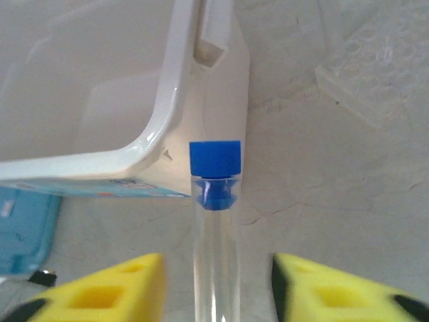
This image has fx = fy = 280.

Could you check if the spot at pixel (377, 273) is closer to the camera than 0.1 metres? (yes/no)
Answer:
no
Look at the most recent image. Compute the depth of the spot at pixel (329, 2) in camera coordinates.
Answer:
about 0.325 metres
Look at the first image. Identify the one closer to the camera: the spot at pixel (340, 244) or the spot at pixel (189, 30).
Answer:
the spot at pixel (189, 30)
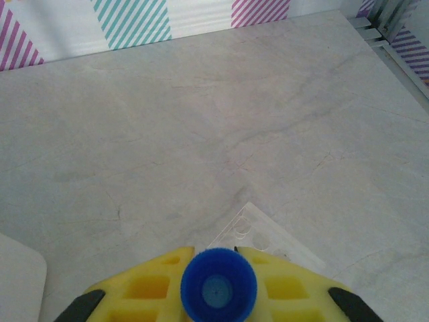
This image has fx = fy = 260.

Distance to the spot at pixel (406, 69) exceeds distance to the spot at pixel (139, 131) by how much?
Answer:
about 0.072 metres
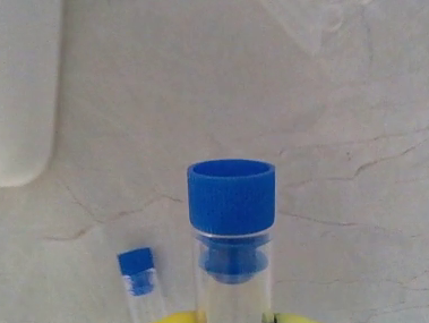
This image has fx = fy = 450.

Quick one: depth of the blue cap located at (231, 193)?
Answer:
about 0.075 metres
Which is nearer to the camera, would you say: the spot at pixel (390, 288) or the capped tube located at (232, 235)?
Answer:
the capped tube located at (232, 235)
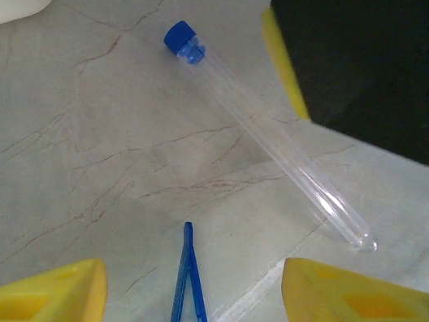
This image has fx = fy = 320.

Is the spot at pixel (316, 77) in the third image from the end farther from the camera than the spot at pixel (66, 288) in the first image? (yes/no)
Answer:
yes
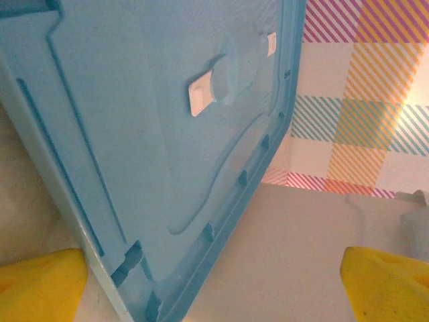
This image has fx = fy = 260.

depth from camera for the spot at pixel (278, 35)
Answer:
about 0.281 metres
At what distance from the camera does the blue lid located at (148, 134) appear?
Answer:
about 0.123 metres
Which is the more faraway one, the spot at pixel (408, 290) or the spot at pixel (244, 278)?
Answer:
the spot at pixel (244, 278)
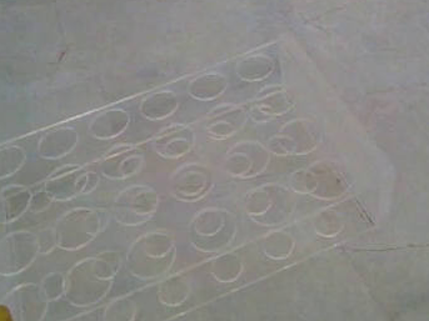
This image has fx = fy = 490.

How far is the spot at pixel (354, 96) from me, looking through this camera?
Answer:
about 0.209 metres
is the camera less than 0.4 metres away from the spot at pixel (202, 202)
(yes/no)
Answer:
yes
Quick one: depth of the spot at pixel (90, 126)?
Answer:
about 0.225 metres
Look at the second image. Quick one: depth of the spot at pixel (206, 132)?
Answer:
about 0.294 metres
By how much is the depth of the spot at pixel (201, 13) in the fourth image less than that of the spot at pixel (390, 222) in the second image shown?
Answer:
0.063 metres
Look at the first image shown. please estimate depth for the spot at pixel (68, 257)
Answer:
about 0.368 metres
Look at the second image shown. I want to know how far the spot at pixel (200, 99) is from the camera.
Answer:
about 0.319 metres
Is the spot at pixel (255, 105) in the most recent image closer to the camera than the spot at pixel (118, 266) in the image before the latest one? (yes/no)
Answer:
no
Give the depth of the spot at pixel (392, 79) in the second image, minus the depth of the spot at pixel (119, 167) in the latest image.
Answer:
0.126 metres
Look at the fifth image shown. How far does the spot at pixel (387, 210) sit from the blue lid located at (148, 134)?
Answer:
about 0.241 metres
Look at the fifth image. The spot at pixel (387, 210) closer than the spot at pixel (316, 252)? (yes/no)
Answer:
no
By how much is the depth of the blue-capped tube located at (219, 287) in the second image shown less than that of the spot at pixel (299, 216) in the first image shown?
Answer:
0.197 metres
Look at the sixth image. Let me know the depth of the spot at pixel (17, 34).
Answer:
about 0.277 metres
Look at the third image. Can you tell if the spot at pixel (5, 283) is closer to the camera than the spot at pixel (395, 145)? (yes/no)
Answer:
no
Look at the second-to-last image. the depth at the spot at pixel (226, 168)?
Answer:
about 0.222 metres
